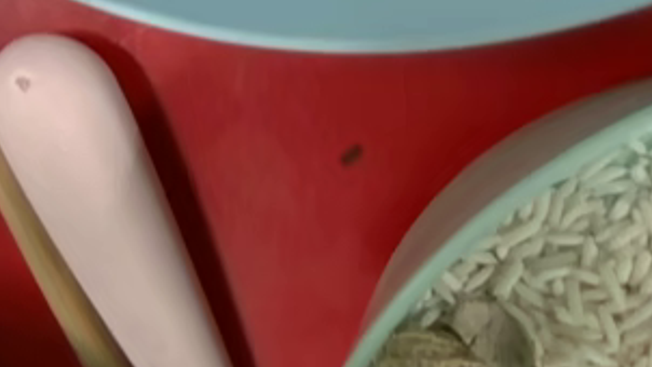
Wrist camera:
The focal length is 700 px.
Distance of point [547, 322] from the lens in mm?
105
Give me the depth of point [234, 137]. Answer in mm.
110
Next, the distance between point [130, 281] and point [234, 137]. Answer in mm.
30
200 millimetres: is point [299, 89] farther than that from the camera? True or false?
False
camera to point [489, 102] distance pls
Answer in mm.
104
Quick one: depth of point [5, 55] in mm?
105
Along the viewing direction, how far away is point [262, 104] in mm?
108
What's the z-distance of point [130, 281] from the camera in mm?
115
